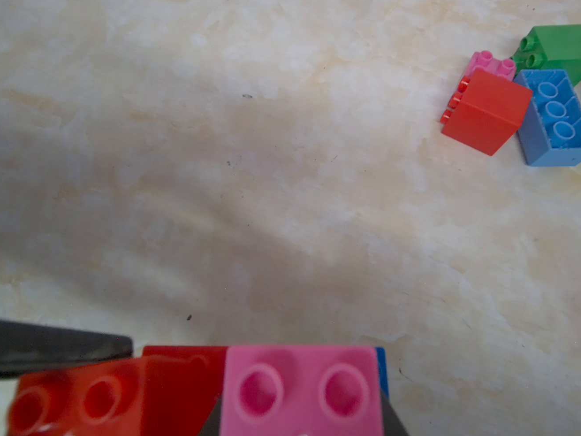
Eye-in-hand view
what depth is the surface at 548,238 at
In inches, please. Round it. 7 inches.
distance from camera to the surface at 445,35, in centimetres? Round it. 25 centimetres.
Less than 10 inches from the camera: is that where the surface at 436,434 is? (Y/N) Y.
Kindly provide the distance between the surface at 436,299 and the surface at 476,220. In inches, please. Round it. 2 inches.
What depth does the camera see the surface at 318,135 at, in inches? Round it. 9 inches.
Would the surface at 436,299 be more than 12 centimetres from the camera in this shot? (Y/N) Y.
